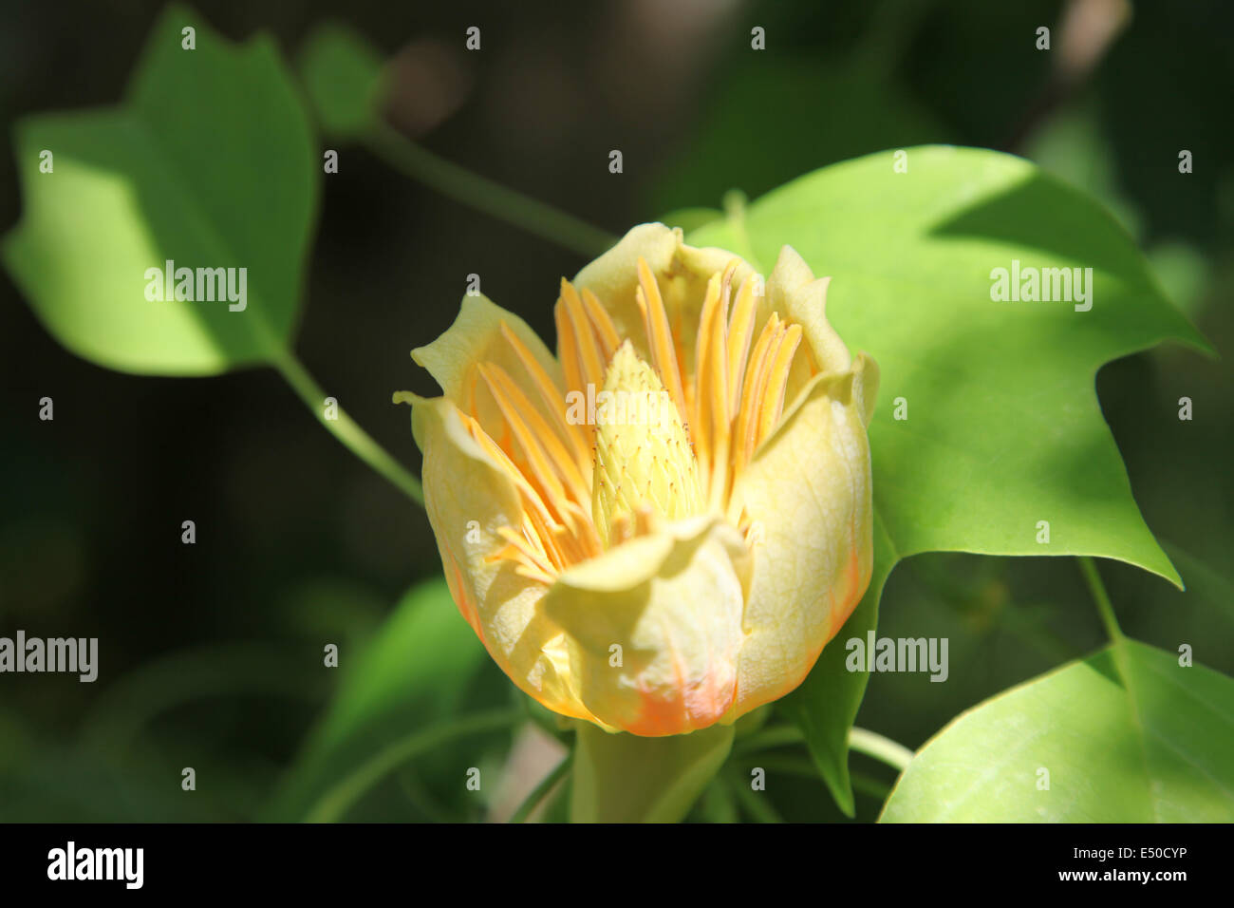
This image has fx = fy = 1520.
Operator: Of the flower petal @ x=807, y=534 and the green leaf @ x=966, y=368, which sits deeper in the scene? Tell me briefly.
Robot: I'd go with the green leaf.
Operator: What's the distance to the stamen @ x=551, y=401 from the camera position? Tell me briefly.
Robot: Its depth is about 18.2 centimetres.
